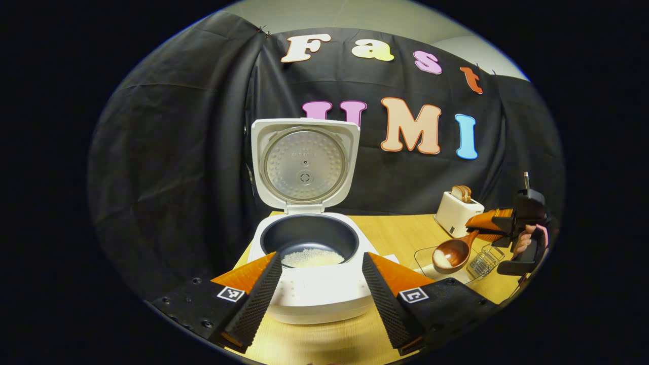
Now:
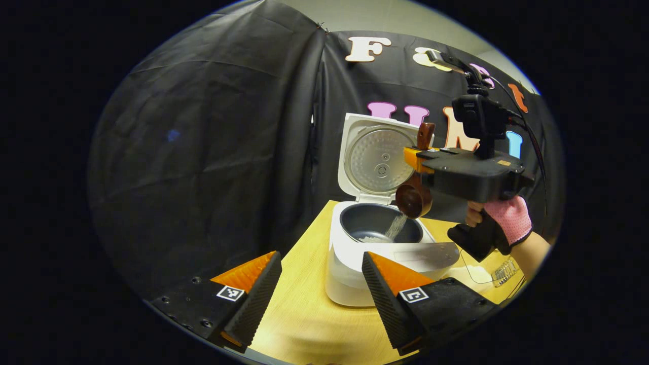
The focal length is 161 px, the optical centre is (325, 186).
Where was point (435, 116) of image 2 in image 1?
[373, 109]
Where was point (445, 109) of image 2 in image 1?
[384, 100]
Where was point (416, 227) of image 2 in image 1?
[352, 235]
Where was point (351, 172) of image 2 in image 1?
[270, 184]
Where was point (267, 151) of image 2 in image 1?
[197, 169]
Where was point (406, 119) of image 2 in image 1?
[342, 116]
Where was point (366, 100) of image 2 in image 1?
[301, 101]
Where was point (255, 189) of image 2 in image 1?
[192, 211]
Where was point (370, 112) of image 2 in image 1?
[304, 113]
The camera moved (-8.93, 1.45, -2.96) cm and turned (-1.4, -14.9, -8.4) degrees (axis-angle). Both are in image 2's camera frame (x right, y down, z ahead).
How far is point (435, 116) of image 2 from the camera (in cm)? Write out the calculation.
In image 1: (373, 109)
Lens distortion: too large to triangulate
Depth by eye ≈ 55.2 cm
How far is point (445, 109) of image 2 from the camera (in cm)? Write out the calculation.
In image 1: (384, 100)
Lens distortion: too large to triangulate
Depth by eye ≈ 50.9 cm
